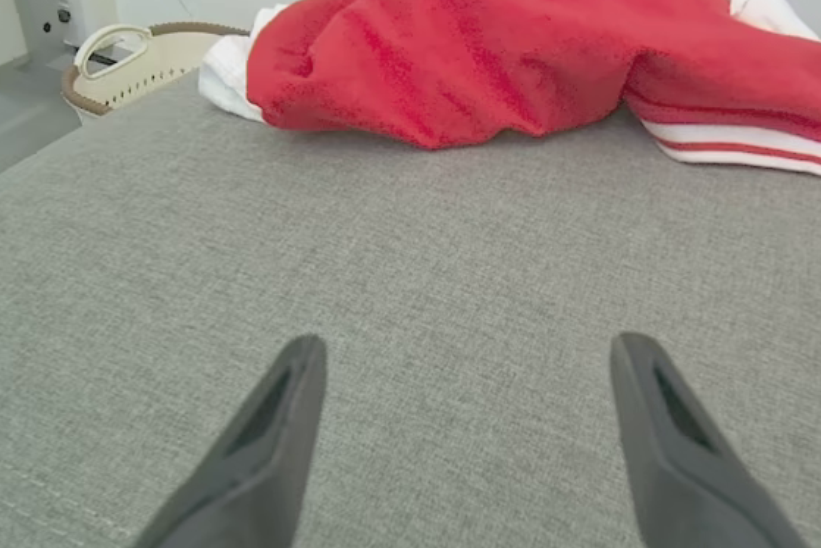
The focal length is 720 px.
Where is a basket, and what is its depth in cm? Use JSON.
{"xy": [97, 88], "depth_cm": 75.9}
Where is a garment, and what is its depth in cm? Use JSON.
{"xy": [560, 18], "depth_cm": 25.5}
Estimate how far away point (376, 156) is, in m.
0.272
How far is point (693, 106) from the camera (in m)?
0.264
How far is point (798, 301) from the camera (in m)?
0.229
